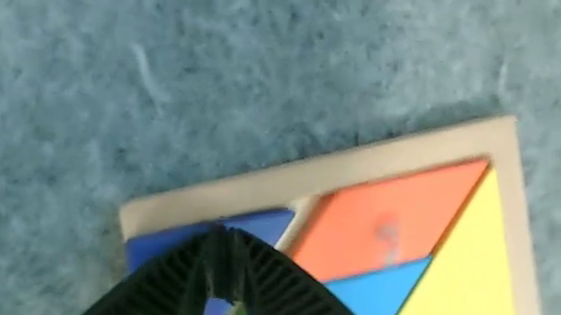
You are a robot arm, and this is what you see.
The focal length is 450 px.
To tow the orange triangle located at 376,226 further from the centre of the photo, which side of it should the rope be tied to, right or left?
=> right
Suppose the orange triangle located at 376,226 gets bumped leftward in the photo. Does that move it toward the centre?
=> yes
